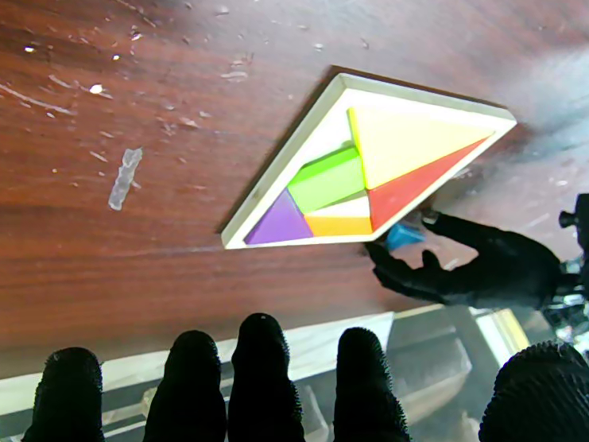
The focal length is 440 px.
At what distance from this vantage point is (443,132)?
299 millimetres

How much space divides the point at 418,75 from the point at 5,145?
0.212 metres

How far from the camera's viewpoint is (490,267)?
39.6cm

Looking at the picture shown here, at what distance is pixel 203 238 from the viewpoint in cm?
33.0

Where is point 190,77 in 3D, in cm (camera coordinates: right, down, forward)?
(-4.7, -6.4, 19.4)

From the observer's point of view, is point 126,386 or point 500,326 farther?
point 500,326

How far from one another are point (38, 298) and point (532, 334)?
1132 mm

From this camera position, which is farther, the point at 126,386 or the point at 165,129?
the point at 126,386

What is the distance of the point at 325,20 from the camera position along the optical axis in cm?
19.4

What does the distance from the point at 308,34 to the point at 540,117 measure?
0.231m

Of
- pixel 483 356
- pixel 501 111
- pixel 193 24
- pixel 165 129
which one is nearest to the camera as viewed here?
pixel 193 24

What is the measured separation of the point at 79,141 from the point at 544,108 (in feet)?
1.041

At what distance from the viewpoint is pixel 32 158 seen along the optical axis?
0.661ft

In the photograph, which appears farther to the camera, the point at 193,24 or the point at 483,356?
the point at 483,356

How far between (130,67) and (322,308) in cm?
51.8

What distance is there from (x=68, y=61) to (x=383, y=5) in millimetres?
135

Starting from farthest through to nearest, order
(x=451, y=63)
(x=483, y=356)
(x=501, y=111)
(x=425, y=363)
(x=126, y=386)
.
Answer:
(x=483, y=356) > (x=425, y=363) > (x=126, y=386) > (x=501, y=111) > (x=451, y=63)

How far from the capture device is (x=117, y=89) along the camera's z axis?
18.6cm

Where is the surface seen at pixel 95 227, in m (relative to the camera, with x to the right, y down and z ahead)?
(-0.127, 0.004, 0.270)

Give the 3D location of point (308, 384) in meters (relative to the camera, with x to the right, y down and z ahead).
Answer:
(0.021, 0.263, 0.690)

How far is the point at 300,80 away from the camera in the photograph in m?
0.220

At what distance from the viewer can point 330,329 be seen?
0.764 meters

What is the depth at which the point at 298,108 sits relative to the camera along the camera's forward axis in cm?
23.8
